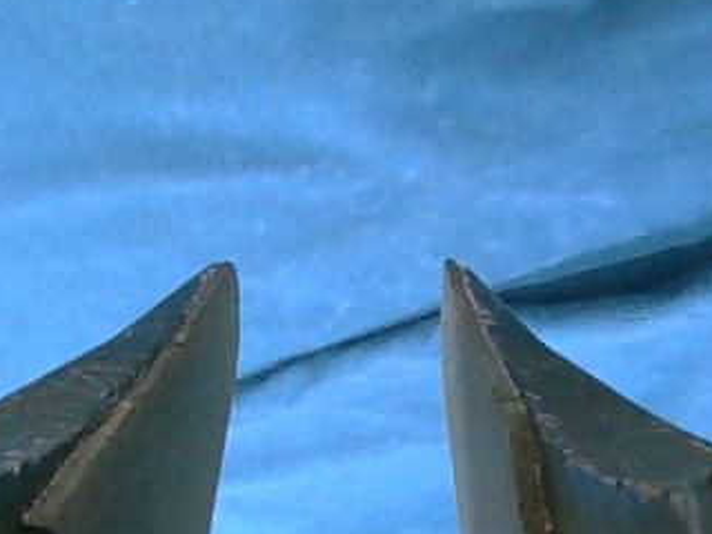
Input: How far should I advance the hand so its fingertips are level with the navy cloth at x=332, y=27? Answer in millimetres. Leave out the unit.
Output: 52
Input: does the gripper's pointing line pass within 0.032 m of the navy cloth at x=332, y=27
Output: yes
